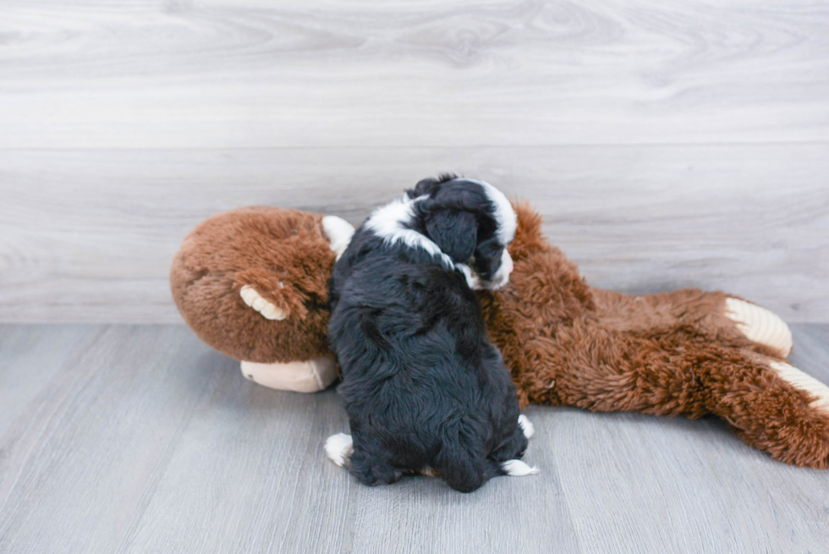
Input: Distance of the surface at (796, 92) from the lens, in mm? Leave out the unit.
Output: 867
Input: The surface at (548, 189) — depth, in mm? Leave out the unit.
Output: 912
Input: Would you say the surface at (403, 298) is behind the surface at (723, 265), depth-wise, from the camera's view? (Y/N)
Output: N
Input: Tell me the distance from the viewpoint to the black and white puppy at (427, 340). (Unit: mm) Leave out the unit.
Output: 688
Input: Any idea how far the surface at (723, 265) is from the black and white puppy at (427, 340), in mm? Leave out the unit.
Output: 483
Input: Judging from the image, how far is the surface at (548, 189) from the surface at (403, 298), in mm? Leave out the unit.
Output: 309
